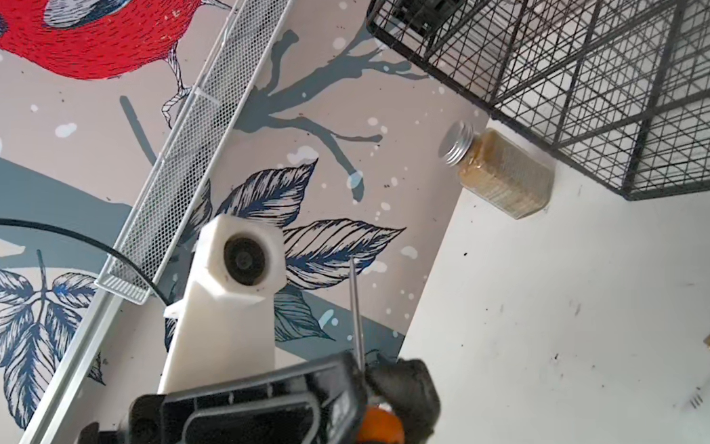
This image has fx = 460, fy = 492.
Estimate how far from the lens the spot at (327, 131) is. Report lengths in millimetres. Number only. 675
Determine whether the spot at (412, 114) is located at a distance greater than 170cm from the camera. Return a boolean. False
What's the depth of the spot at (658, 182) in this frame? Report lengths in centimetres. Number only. 34.5
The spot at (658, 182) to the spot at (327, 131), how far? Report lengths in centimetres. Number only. 43.9
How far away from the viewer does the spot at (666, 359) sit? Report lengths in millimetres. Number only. 277
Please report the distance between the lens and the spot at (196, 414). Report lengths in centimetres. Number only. 14.3
